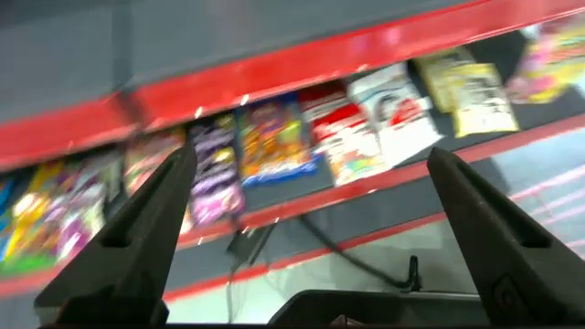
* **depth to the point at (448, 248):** 1051 mm
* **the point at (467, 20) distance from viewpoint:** 297 mm
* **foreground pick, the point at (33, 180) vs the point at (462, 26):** The point at (462, 26)
